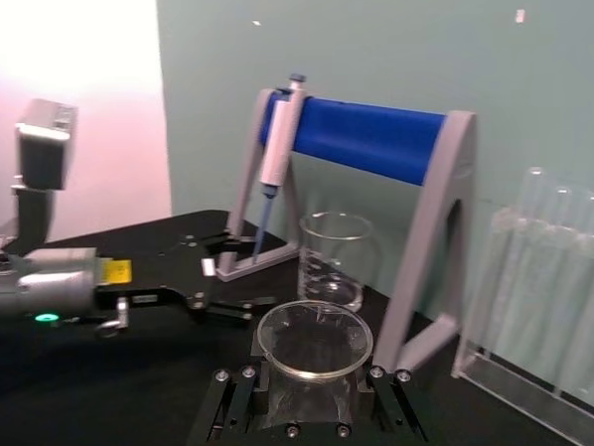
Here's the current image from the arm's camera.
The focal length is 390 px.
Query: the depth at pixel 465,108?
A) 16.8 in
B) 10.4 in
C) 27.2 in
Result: A) 16.8 in
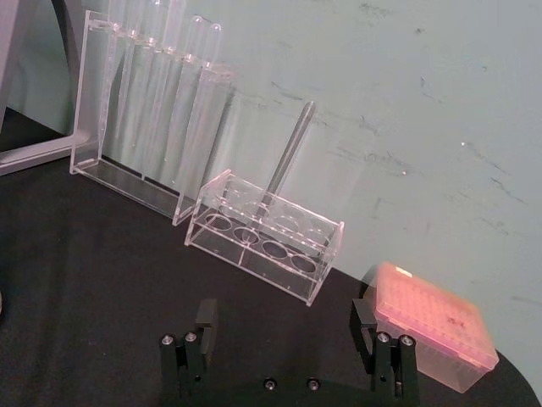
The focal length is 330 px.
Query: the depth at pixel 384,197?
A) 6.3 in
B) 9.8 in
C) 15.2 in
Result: C) 15.2 in
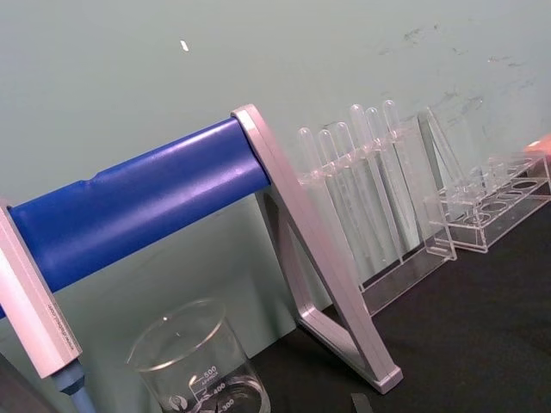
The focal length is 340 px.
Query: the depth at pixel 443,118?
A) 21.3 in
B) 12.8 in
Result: A) 21.3 in
